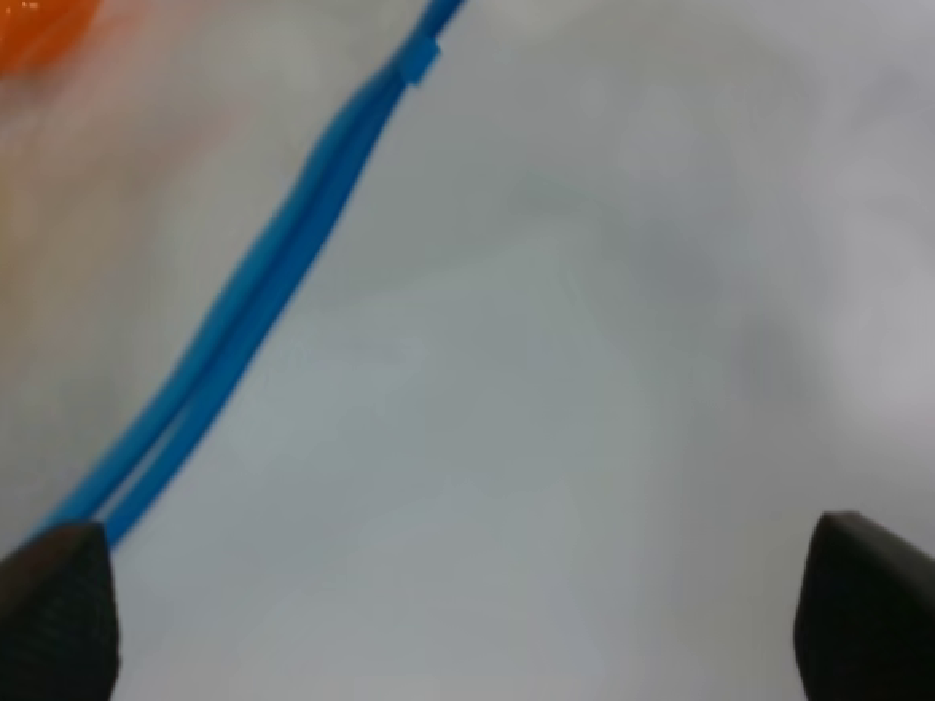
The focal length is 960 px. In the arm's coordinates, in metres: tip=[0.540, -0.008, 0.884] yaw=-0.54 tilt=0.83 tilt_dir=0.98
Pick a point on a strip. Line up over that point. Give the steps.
Strip: pixel (268, 281)
Where the gripper would land: (420, 688)
Offset right in the image: about -0.047 m
Offset up in the image: about 0.117 m
Image right, in the arm's axes = (cos(yaw), sin(yaw)) = (cos(-0.54), sin(-0.54)) = (0.858, -0.514)
Image up, in the arm's axes = (-sin(yaw), cos(yaw)) = (0.514, 0.858)
Move = offset right * image right + offset up * image up = -0.047 * (0.858, -0.514) + 0.117 * (0.514, 0.858) = (0.020, 0.125) m
Target = tip + move = (0.540, -0.008) + (0.020, 0.125) = (0.560, 0.117) m
Length of the move = sqrt(0.020^2 + 0.125^2) = 0.127 m
Already lined up (within 0.02 m)? 0.127 >= 0.02, so no
